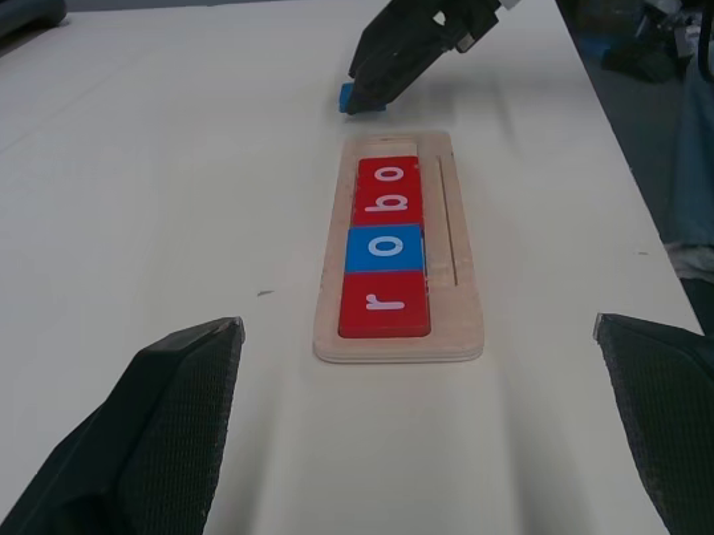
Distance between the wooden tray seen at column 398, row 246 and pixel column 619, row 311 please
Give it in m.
Roughly 0.086 meters.
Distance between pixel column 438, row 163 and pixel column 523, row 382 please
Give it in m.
Roughly 0.135 meters.
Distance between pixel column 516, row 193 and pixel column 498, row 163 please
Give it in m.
Roughly 0.028 meters.
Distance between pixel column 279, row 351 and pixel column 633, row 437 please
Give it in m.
Roughly 0.122 meters.
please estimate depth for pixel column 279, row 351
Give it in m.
About 0.183 meters from the camera.
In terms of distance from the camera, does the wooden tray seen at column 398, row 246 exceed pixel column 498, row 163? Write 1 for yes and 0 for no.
0
